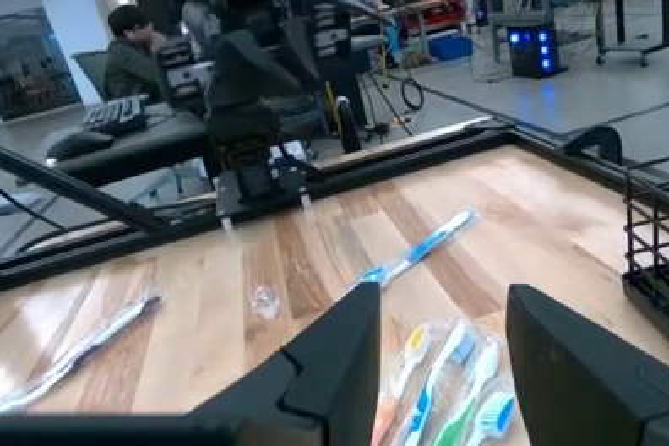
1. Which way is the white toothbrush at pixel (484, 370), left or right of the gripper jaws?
right
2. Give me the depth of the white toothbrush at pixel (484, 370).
366 millimeters
